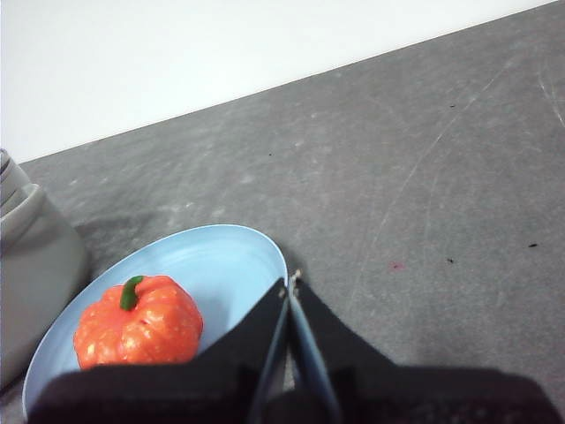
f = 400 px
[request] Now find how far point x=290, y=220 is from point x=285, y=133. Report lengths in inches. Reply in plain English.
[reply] It comes to 8.3 inches.
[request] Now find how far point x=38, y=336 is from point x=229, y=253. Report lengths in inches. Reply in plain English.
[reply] It comes to 6.3 inches.
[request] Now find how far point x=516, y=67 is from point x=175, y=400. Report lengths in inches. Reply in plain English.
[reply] It comes to 22.1 inches.
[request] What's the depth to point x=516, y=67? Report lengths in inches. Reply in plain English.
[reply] Around 19.2 inches.
